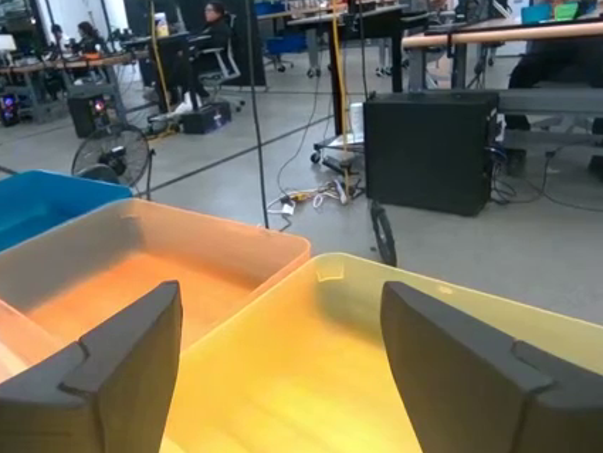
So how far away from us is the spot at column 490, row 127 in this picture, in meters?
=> 2.289 m
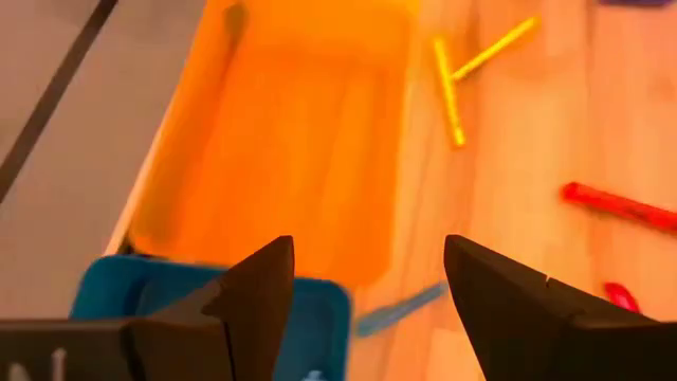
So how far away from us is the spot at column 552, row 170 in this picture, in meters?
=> 0.335 m
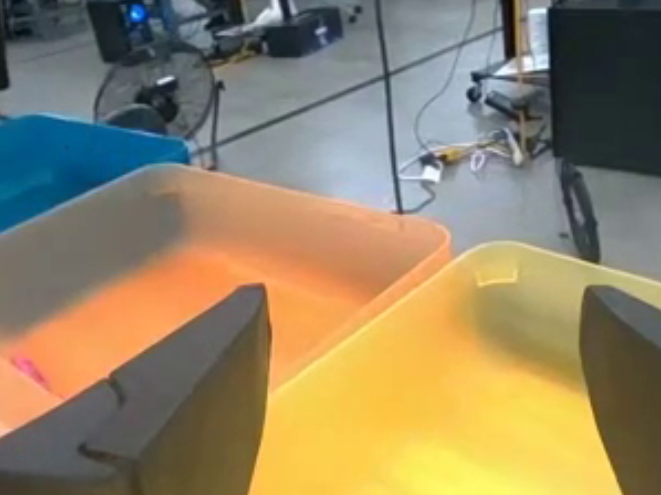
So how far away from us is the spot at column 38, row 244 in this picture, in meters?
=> 0.452 m
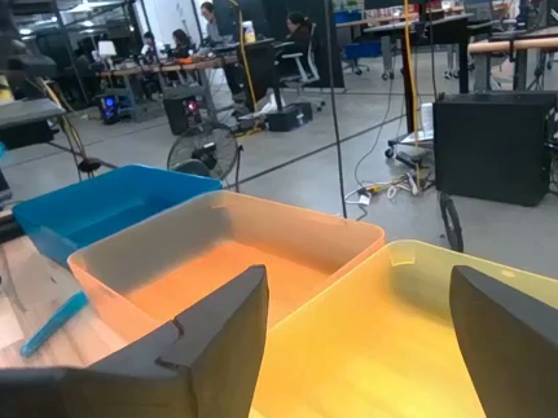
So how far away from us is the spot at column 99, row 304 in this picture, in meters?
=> 0.406 m
